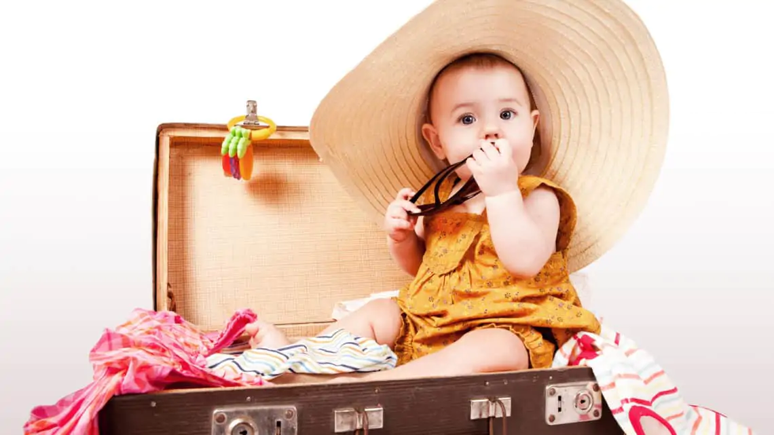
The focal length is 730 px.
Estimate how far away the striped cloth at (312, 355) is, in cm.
108.1
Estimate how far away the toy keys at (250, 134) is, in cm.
148.4
